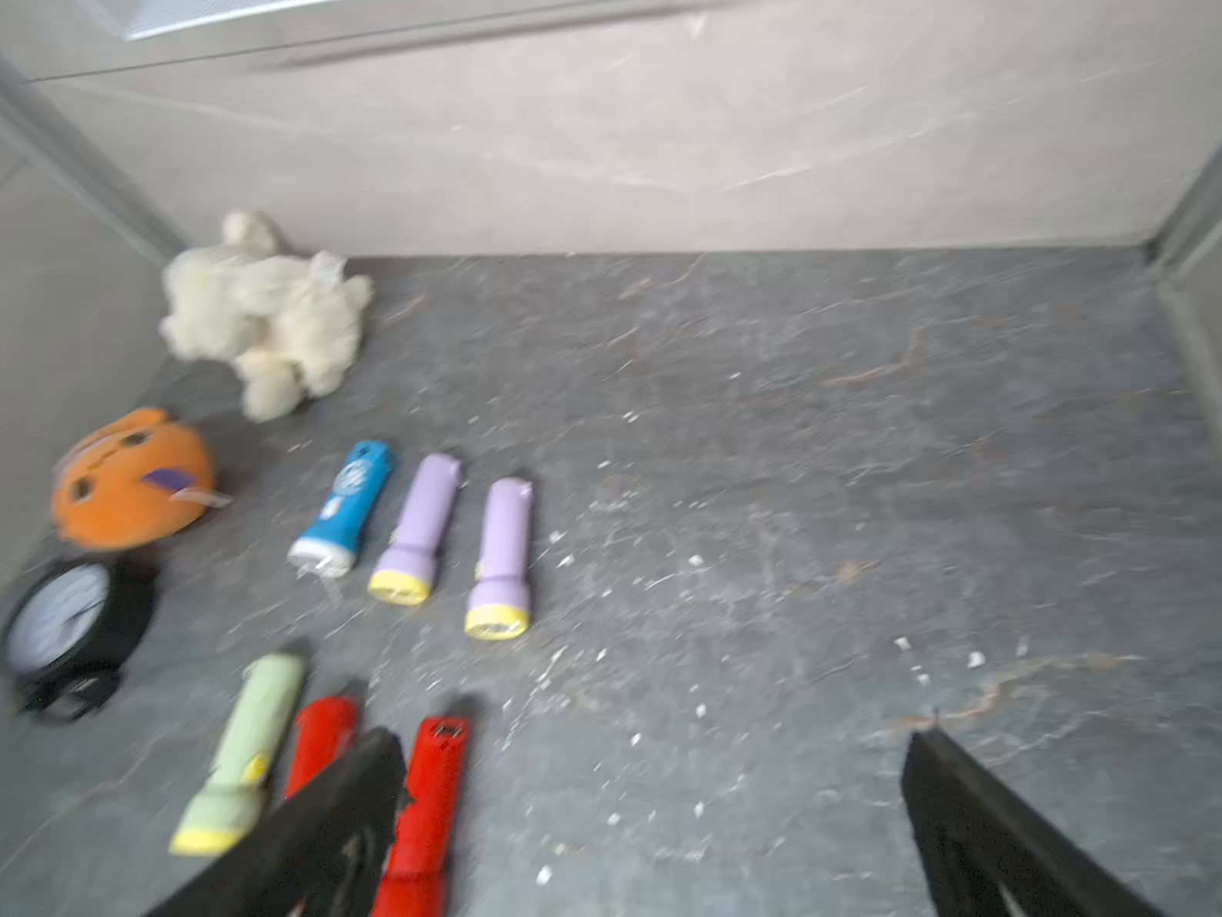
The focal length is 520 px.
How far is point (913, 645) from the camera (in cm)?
36.9
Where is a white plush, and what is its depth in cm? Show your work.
Location: (266, 310)
Edge pixels: (192, 249), (343, 377)
Size in the image = sqrt((343 - 192)^2 + (377 - 249)^2) = 198 px
True size: about 21.0 cm
Depth = focal length * true size / size in the image = 520 * 21.0 / 198 = 55.2 cm
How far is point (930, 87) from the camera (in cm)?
42.0
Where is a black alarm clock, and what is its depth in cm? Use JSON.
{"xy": [77, 624], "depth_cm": 45.7}
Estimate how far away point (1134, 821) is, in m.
0.308
